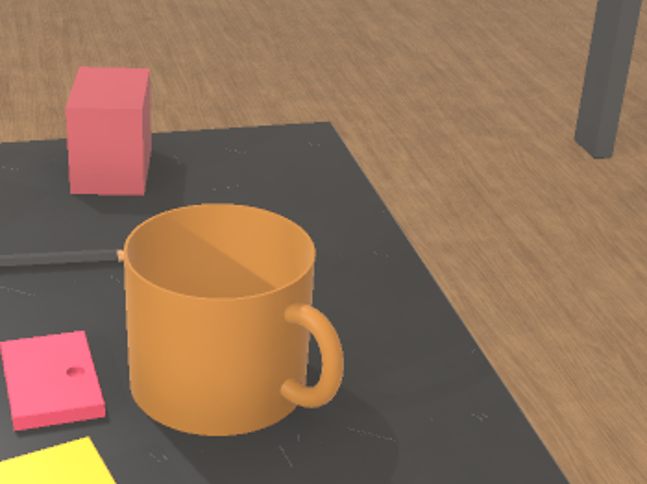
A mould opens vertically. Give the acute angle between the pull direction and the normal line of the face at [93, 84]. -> 0°.
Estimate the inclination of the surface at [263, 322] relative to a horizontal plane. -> 90°.
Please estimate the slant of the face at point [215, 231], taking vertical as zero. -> 0°.
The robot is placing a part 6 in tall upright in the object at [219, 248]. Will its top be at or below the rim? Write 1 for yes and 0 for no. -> 0
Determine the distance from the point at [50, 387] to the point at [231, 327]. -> 4 in.
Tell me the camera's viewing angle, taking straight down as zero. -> 60°.
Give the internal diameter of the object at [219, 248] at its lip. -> 4 in.
